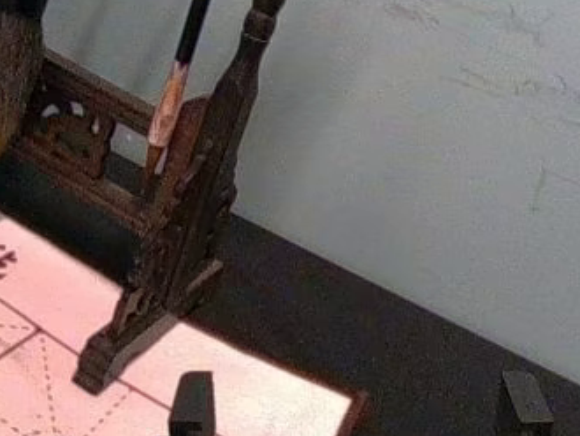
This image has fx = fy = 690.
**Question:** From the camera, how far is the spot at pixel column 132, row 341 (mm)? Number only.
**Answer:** 305

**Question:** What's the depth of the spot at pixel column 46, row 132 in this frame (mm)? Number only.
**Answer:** 332

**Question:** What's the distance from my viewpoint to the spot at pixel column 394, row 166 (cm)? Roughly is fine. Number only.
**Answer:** 41

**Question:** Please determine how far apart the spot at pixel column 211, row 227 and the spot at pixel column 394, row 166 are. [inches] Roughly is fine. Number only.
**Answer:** 5

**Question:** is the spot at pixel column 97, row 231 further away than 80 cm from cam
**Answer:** Nope.

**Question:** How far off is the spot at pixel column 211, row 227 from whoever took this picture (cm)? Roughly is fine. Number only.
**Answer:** 33

